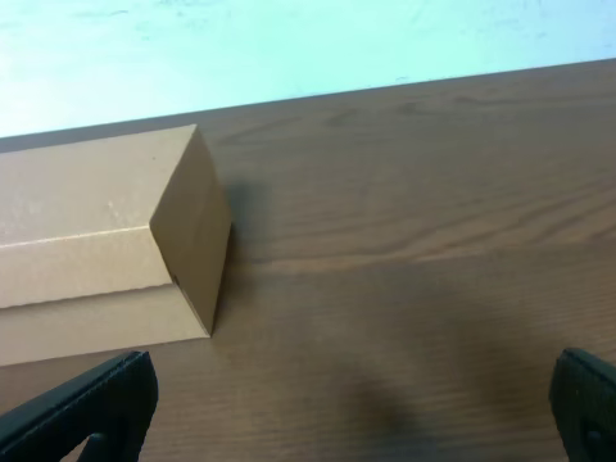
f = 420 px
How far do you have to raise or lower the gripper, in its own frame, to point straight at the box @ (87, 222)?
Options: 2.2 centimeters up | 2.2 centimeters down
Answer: 2.2 centimeters down
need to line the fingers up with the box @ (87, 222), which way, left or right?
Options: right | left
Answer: left
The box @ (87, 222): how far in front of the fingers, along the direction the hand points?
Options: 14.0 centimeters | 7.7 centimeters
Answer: 14.0 centimeters
